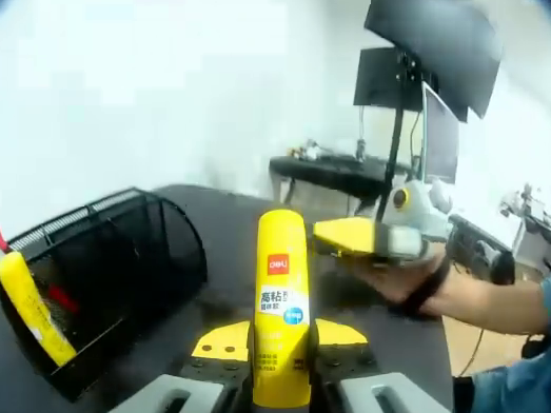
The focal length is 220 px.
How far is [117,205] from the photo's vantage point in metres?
0.211

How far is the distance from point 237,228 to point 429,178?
429mm

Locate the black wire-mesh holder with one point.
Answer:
(107, 275)

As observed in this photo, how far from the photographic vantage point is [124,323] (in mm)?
169

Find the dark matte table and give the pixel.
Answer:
(143, 382)

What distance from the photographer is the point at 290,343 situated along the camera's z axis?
9.4cm

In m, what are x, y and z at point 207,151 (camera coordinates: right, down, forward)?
(-0.252, -0.207, 0.782)

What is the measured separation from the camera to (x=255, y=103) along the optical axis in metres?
0.966

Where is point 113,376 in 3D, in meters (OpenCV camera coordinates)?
(-0.142, 0.144, 0.110)

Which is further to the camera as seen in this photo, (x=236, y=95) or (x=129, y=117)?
(x=236, y=95)

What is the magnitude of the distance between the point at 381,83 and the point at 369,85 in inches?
3.48

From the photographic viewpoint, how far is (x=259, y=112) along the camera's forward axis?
1012 millimetres

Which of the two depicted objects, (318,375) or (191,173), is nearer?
(318,375)

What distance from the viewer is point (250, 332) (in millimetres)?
96

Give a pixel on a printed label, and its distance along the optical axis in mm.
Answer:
[281,308], 104 mm

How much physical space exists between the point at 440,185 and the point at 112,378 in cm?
38.9

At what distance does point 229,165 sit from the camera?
922 millimetres

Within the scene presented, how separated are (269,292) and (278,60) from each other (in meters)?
1.242

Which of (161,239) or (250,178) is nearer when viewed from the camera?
(161,239)

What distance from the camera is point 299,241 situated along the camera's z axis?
0.131m
